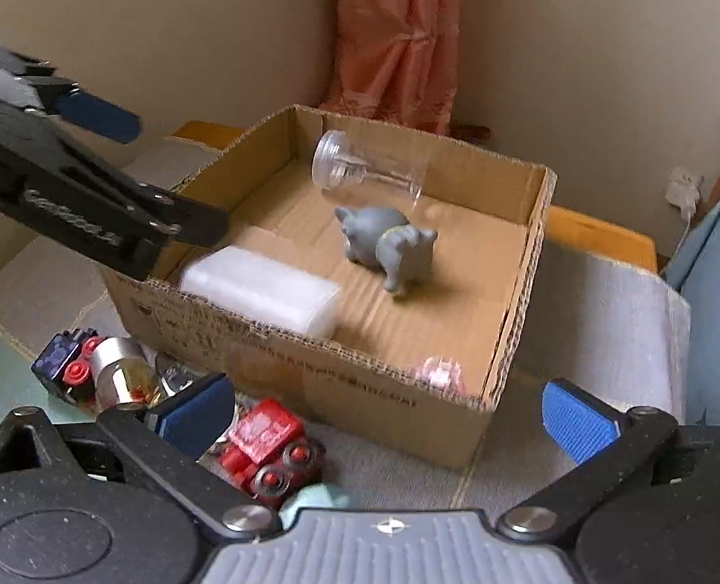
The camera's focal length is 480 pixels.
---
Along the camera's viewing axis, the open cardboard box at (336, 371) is 23.3 centimeters out.
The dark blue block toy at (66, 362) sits 27.3 centimeters from the camera.
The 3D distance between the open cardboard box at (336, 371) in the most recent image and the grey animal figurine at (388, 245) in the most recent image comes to 11.3 centimeters.
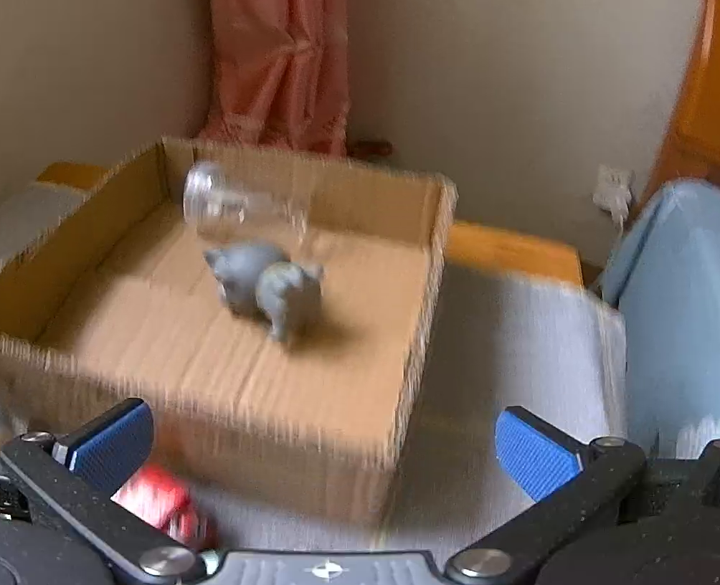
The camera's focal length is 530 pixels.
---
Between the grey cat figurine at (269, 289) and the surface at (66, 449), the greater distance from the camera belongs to the grey cat figurine at (269, 289).
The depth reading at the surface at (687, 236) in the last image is 76.4 centimeters.
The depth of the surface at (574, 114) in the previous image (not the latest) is 102.6 centimeters.
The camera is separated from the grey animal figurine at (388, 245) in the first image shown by 31.6 centimeters.
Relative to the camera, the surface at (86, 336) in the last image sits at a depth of 31.6 centimeters.
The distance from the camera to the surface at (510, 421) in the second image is 12.4 centimeters.
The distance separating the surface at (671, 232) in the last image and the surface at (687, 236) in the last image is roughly 7.1 centimeters.
